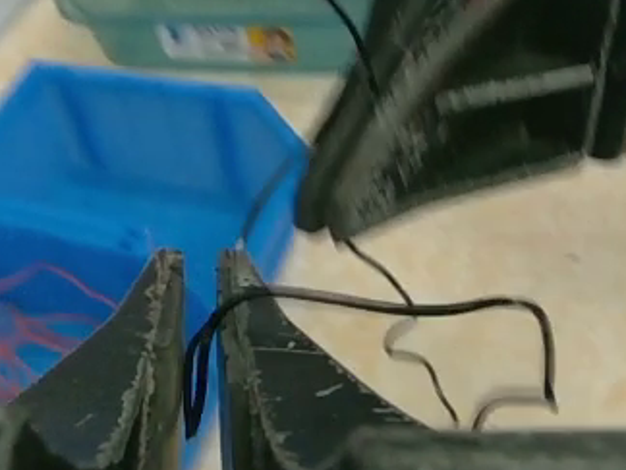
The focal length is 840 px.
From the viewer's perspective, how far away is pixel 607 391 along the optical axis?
558 millimetres

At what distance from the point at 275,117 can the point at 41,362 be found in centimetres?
53.0

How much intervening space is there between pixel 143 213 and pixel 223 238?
76mm

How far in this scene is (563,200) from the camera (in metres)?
0.659

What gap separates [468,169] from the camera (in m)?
0.197

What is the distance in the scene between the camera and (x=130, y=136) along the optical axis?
676mm

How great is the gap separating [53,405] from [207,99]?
1.808 feet

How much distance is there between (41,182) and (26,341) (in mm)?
141

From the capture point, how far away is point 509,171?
0.204 metres

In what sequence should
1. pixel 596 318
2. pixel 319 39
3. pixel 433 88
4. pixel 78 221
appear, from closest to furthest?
pixel 433 88
pixel 78 221
pixel 596 318
pixel 319 39

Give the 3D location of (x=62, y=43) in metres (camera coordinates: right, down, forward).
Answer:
(-0.270, -0.206, 0.861)

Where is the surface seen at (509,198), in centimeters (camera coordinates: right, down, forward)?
(14.7, -3.0, 66.4)

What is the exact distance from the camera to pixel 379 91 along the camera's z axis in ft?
0.577

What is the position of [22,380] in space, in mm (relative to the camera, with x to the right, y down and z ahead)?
(-30, 15, 86)

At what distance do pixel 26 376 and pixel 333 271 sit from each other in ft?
1.803

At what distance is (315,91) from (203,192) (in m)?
0.152

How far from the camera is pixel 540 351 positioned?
579mm

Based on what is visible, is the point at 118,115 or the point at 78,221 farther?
the point at 118,115

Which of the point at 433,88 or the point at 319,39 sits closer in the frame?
the point at 433,88

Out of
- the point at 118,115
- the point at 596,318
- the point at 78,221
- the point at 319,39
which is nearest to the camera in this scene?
the point at 78,221

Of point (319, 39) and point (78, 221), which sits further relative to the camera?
point (319, 39)

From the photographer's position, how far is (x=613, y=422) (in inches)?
21.43

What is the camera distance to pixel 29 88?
2.101 feet
